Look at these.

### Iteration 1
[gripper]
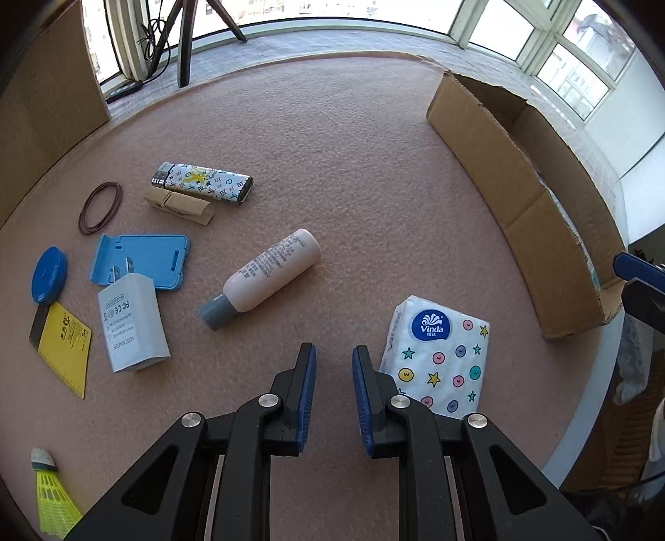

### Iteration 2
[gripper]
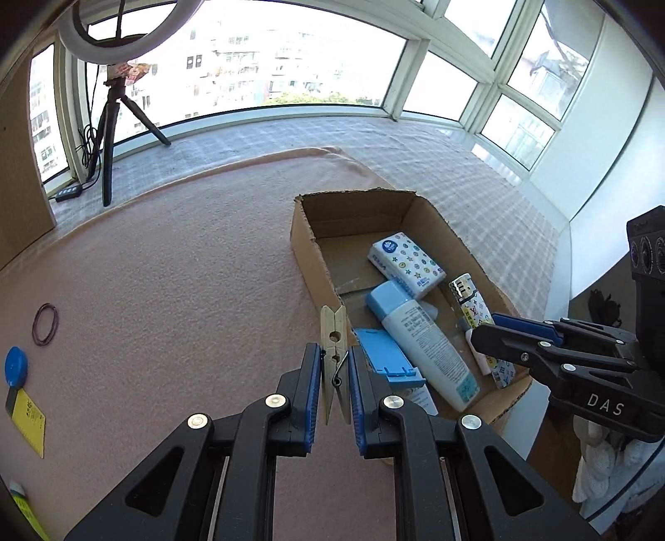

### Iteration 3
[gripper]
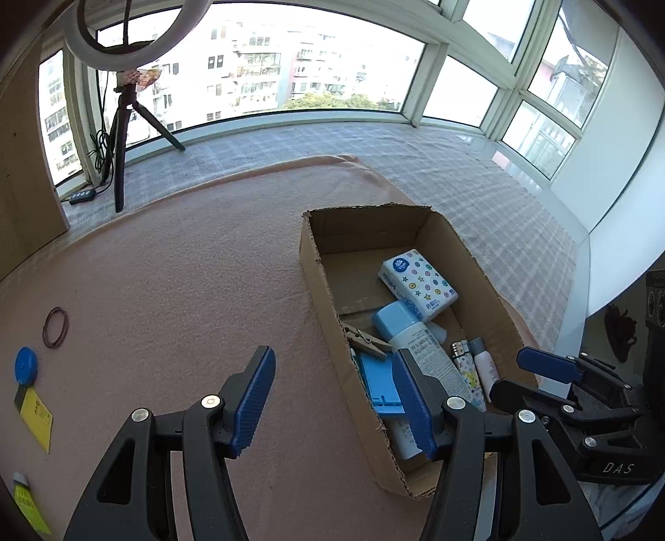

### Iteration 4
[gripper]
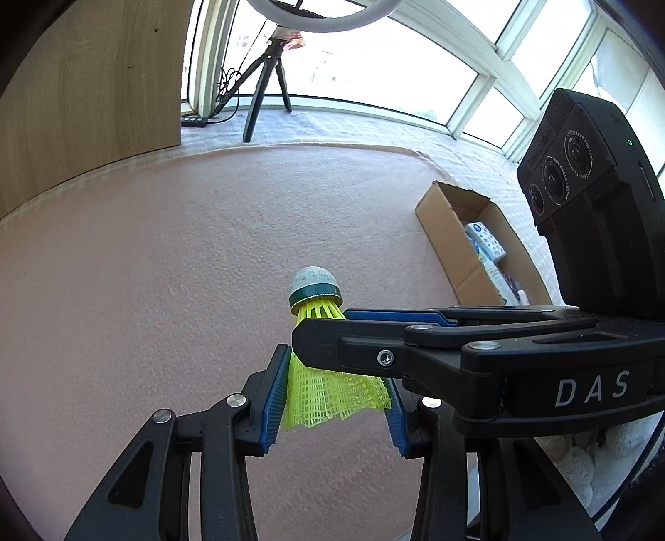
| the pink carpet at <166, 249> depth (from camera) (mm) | 222 |
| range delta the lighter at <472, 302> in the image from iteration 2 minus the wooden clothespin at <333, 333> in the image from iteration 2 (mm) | 21 |
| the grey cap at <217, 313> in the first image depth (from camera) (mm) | 117 |
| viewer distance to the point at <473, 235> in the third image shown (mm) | 398 |
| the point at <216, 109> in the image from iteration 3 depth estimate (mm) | 415 |
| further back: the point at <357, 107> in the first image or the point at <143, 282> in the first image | point at <357, 107> in the first image |
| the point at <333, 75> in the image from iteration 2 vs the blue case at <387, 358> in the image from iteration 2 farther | point at <333, 75> in the image from iteration 2 |
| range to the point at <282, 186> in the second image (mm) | 349 |
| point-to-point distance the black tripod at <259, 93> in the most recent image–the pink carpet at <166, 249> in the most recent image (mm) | 303 |
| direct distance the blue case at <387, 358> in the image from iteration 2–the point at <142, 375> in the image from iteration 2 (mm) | 213 |
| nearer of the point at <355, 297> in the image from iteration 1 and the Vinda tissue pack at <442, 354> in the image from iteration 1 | Vinda tissue pack at <442, 354> in the image from iteration 1 |
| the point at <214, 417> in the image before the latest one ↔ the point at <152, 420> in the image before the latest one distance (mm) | 23 |
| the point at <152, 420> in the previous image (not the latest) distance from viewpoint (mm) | 58 |
